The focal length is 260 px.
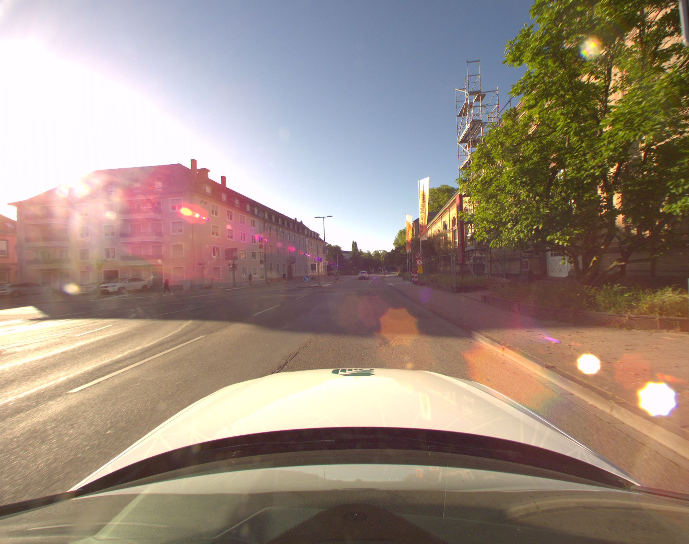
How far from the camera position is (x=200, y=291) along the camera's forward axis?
28.0 meters

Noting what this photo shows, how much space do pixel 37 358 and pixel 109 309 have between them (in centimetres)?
1083

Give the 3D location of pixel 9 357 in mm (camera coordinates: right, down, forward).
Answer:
(-6927, 1748, 5258)

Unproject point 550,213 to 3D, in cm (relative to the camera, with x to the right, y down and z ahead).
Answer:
(550, -154, 705)

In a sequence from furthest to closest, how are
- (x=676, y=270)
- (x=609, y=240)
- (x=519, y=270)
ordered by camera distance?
(x=519, y=270) > (x=676, y=270) > (x=609, y=240)

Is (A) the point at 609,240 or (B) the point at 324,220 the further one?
(B) the point at 324,220

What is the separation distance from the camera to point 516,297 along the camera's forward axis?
8.25 m

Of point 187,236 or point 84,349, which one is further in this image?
point 187,236

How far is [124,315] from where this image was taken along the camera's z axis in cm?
1072

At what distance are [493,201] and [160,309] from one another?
14.9 m

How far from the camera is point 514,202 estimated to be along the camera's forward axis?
325 inches

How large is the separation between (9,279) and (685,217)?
2447 inches

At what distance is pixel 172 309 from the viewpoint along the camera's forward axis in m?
12.2

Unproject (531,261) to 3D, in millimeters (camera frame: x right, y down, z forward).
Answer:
(9657, -471, 13651)

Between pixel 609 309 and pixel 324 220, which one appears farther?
pixel 324 220

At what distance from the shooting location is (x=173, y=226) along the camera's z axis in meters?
30.4

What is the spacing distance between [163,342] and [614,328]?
966cm

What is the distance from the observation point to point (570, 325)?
5782mm

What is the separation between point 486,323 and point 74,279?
44.8 meters

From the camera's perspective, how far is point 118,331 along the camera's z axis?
7.39 m

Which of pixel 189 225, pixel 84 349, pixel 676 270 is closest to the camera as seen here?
pixel 84 349

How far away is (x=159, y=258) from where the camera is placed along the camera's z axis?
3000cm

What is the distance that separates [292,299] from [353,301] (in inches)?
148
